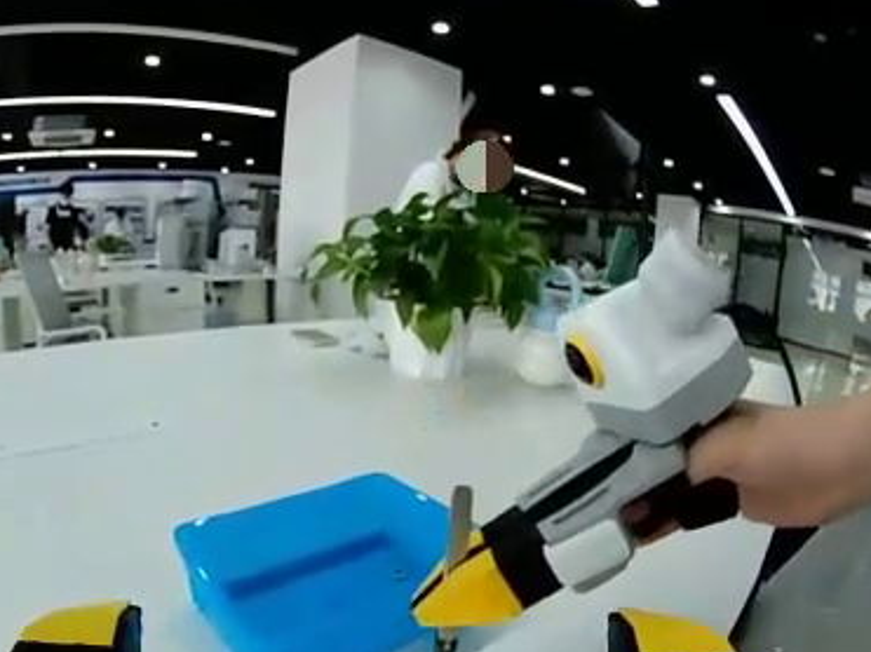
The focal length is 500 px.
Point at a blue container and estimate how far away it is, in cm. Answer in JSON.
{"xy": [308, 578], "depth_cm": 31.7}
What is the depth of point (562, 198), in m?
4.584
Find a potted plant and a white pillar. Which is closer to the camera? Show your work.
Potted plant: at (454, 256), depth ≈ 71.1 cm
White pillar: at (376, 109), depth ≈ 286.9 cm
Depths: 71.1 < 286.9
Closer to the camera: potted plant
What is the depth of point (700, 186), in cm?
430.5
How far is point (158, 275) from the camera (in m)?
2.486
